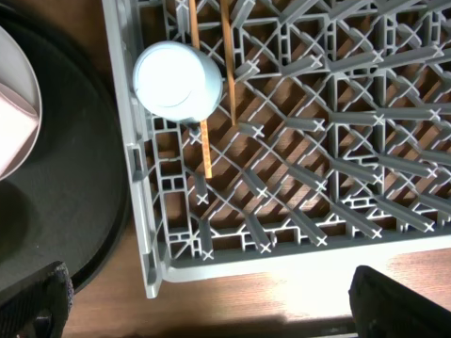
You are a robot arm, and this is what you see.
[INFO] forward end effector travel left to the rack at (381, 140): 26 centimetres
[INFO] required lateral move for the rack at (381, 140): right
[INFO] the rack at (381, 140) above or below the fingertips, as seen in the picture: above
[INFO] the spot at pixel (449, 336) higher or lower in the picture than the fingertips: lower
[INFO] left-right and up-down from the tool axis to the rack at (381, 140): right by 20 centimetres, then down by 5 centimetres
